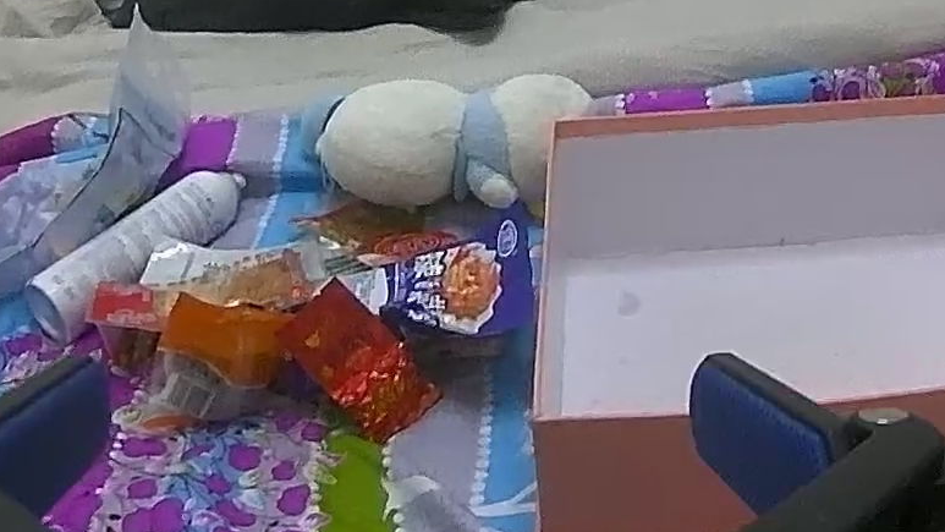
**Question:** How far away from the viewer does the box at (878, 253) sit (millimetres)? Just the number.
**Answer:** 622

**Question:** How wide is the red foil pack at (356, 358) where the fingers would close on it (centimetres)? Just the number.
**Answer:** 5.7

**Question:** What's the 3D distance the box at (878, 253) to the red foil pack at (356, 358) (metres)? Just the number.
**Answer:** 0.399

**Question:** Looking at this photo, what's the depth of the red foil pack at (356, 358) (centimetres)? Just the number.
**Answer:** 56.1

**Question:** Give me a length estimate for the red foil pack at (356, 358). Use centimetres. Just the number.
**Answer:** 10.3

